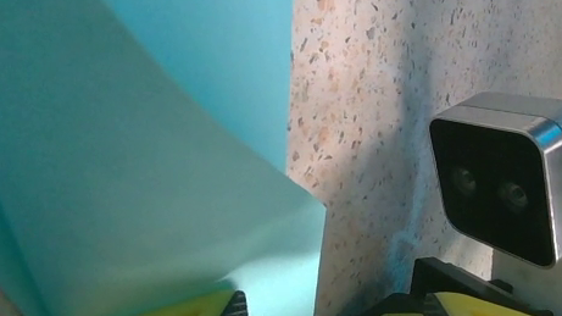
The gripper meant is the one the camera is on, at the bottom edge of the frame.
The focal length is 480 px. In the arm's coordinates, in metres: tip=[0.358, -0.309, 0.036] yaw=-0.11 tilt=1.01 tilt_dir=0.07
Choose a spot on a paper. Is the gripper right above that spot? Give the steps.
Paper: at (123, 92)
Where the gripper would land: (278, 289)
Offset right in the image ≈ -0.024 m
Offset up in the image ≈ 0.046 m
Image right, in the arm's axes = (cos(yaw), sin(yaw)) = (cos(-0.11), sin(-0.11)) = (0.994, -0.110)
Image up, in the arm's axes = (-sin(yaw), cos(yaw)) = (0.110, 0.994)
Move = offset right × image right + offset up × image up = -0.024 × (0.994, -0.110) + 0.046 × (0.110, 0.994) = (-0.019, 0.048) m
Target = tip + move = (0.358, -0.309) + (-0.019, 0.048) = (0.339, -0.261) m
Length of the move = √((-0.019)² + 0.048²) = 0.052 m
Lined up (within 0.02 m)? 0.052 ≥ 0.02, so no
